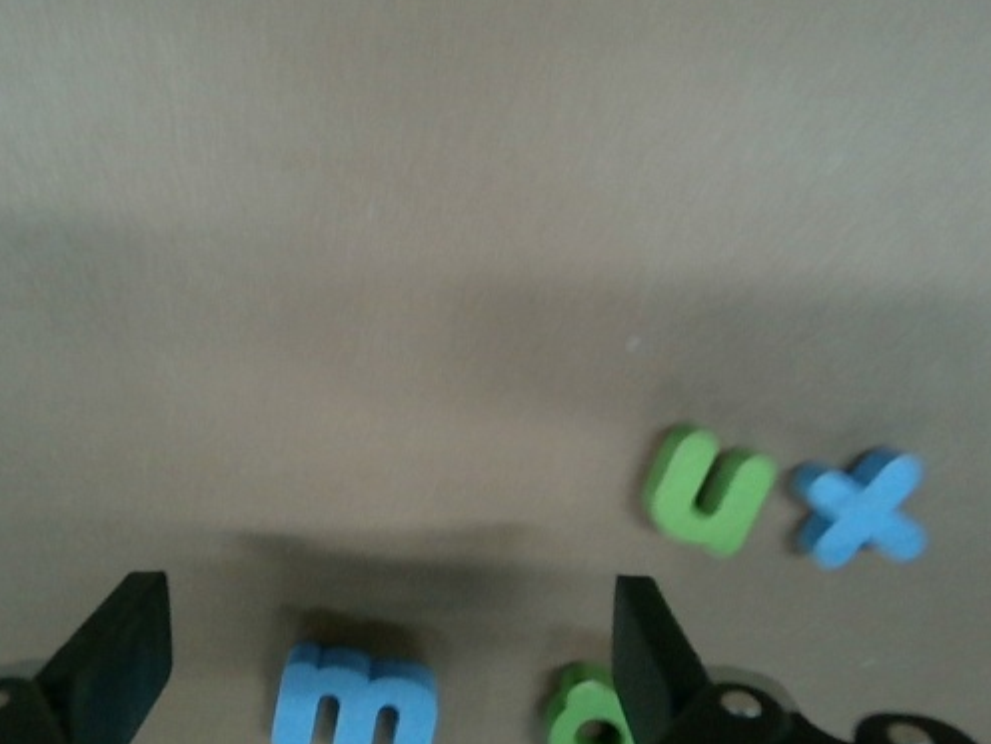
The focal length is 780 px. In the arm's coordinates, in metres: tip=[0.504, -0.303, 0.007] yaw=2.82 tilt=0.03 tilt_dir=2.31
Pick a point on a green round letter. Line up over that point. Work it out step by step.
Green round letter: pixel (584, 721)
Going straight down, the gripper lands at: (393, 593)
Offset right in the image ≈ 0.042 m
Offset up in the image ≈ -0.029 m
Image right, in the arm's axes = (cos(yaw), sin(yaw)) = (cos(2.82), sin(2.82)) = (-0.949, 0.316)
Image up, in the arm's axes = (-sin(yaw), cos(yaw)) = (-0.316, -0.949)
Move = offset right * image right + offset up * image up = 0.042 * (-0.949, 0.316) + (-0.029) * (-0.316, -0.949) = (-0.031, 0.041) m
New position = tip + move = (0.504, -0.303) + (-0.031, 0.041) = (0.473, -0.262) m
Length of the move = sqrt((-0.031)^2 + 0.041^2) = 0.051 m
Lined up before the move (within 0.02 m)? 0.051 >= 0.02, so no
